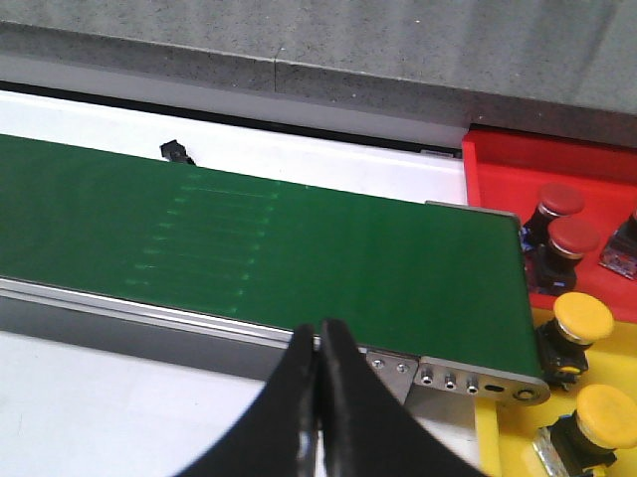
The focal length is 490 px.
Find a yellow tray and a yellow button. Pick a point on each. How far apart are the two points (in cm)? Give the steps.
Yellow tray: at (505, 427), depth: about 34.9 cm
Yellow button: at (607, 412), depth: about 28.1 cm
Gap in the image plane: about 4.8 cm
Depth gap = 34.9 - 28.1 = 6.8 cm
Straight-line distance = sqrt(gap in the image plane^2 + depth gap^2) = sqrt(4.8^2 + 6.8^2) = 8.3 cm
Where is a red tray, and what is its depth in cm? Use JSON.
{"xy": [508, 164], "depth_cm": 56.9}
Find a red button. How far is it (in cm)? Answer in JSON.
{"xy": [562, 199], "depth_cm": 41.8}
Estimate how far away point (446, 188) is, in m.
0.54
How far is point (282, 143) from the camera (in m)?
0.58
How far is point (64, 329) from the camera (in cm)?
36.3
